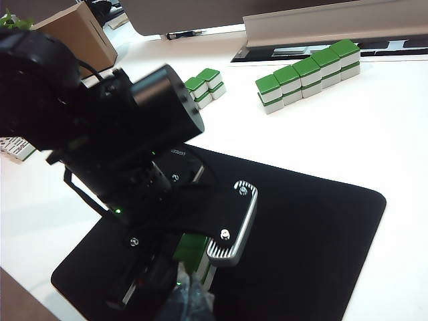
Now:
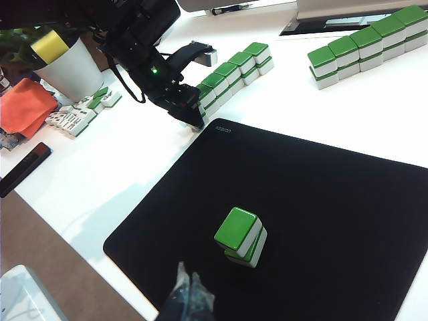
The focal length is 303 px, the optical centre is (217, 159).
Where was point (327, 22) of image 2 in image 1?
[275, 50]
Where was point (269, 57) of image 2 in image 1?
[221, 82]
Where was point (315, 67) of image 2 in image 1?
[262, 93]
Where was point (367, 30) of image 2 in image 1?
[307, 60]
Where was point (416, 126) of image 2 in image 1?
[352, 148]
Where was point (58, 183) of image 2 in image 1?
[2, 212]
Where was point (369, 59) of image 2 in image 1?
[310, 86]
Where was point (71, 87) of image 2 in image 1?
hidden
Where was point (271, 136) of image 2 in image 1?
[223, 159]
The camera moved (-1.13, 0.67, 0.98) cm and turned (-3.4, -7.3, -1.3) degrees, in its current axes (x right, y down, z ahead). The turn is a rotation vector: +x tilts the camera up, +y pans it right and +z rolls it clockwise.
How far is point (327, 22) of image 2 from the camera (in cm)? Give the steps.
Same point in image 1: (275, 50)
Lens distortion: small
Corrected for the turn = (275, 50) rotated by (3.4, 7.3, 1.3) degrees = (321, 27)
Disparity in x = 321 - 327 = -6 px, too small to triangulate
Depth by eye ≈ 60.7 cm
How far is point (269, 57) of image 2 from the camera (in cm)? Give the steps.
Same point in image 1: (221, 82)
Lens distortion: small
Corrected for the turn = (221, 82) rotated by (3.4, 7.3, 1.3) degrees = (262, 62)
Disparity in x = 262 - 269 = -7 px, too small to triangulate
Depth by eye ≈ 56.9 cm
